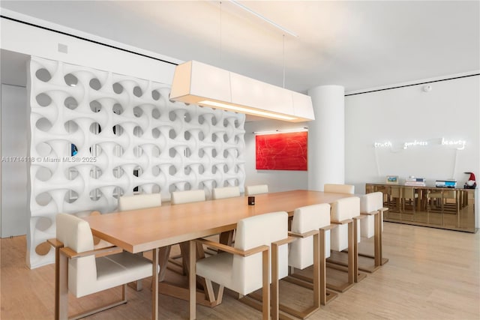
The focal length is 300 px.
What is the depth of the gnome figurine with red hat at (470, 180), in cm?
538.3
